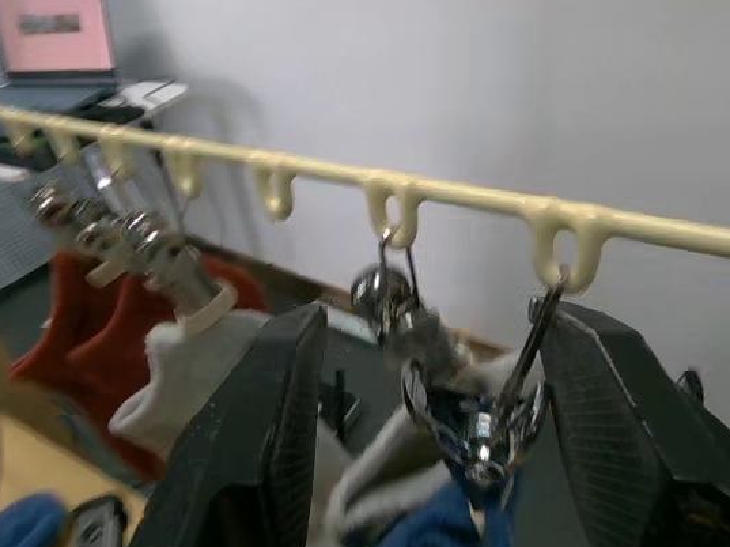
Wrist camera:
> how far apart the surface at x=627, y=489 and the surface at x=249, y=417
The Euclidean distance from the surface at x=627, y=489 to the surface at x=249, y=417 measures 50 millimeters.
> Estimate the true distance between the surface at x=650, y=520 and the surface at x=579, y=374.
Taking depth into account, the surface at x=650, y=520 and the surface at x=579, y=374 are 26 millimeters apart.
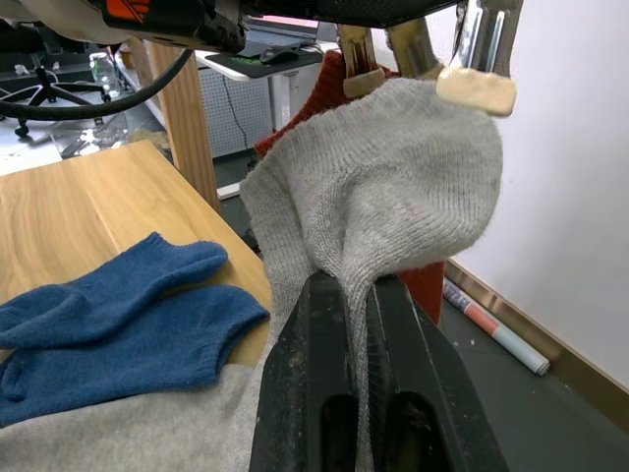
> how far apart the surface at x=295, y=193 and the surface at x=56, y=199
The Euclidean distance from the surface at x=295, y=193 to the surface at x=56, y=199 measures 440 millimeters.
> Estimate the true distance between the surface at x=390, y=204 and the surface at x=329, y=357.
Taking depth into account, the surface at x=390, y=204 and the surface at x=329, y=357 are 39 millimeters apart.
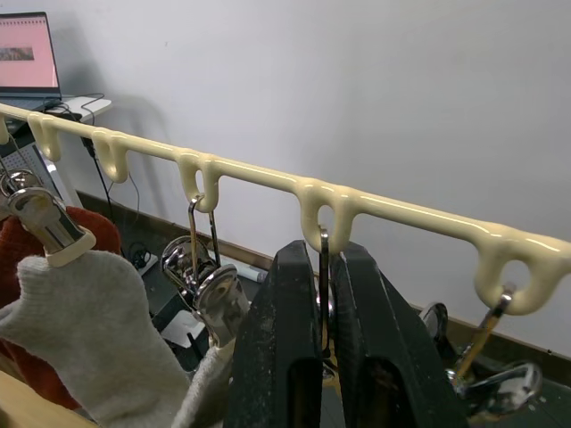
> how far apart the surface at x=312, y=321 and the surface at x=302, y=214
The Euclidean distance from the surface at x=312, y=321 to the surface at x=302, y=214 measures 38 millimeters.
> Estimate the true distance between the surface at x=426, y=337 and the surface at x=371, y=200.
Taking depth into account, the surface at x=426, y=337 and the surface at x=371, y=200 are 36 millimeters apart.
